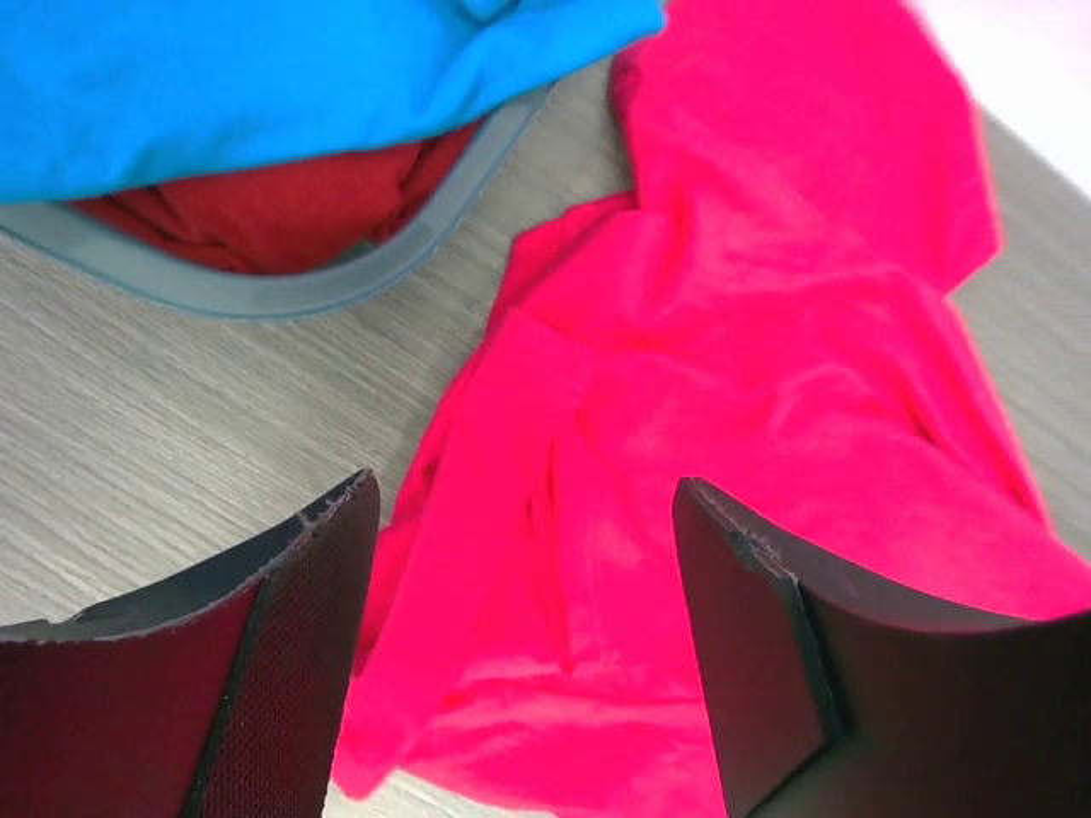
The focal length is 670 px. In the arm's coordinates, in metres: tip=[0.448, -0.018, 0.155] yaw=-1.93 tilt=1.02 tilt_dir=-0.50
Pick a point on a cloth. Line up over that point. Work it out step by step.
Cloth: at (737, 322)
Spot straight below the gripper: (469, 496)
Offset right in the picture ≈ 0.125 m
Offset up in the picture ≈ 0.080 m
Picture right, in the arm's axes = (cos(yaw), sin(yaw)) = (cos(-1.93), sin(-1.93)) = (-0.352, -0.936)
Picture up, in the arm's axes = (-sin(yaw), cos(yaw)) = (0.936, -0.352)
Move = offset right × picture right + offset up × picture up = 0.125 × (-0.352, -0.936) + 0.080 × (0.936, -0.352) = (0.031, -0.145) m
New position = tip + move = (0.448, -0.018) + (0.031, -0.145) = (0.479, -0.163) m
Length of the move = √(0.031² + (-0.145)²) = 0.148 m
Lined up before moving (within 0.02 m)? 0.148 ≥ 0.02, so no
